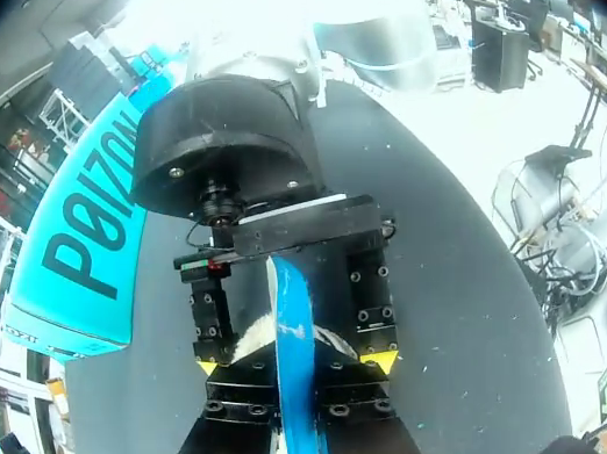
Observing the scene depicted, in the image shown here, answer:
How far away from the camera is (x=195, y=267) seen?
0.13 metres

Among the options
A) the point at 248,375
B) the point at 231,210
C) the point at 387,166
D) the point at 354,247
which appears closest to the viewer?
the point at 248,375

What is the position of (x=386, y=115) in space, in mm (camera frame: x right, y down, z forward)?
(95, -130, 252)

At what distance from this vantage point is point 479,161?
993 mm

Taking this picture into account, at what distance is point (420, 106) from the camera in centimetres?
130.6

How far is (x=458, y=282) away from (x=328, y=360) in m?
0.11

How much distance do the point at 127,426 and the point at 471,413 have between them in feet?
1.04

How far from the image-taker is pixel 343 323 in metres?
0.15

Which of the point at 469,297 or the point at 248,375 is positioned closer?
the point at 248,375

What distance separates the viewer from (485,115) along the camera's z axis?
45.27 inches

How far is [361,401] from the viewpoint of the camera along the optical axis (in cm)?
6.5

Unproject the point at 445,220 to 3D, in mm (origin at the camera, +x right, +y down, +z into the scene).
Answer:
(110, -8, 168)

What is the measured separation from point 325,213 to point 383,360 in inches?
3.19

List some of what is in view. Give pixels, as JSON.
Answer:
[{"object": "fleece", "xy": [254, 340]}]

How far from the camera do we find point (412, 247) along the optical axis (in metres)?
0.17

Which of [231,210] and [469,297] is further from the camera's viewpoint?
[469,297]

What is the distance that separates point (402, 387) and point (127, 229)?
1.122 feet

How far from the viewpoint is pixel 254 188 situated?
105 mm
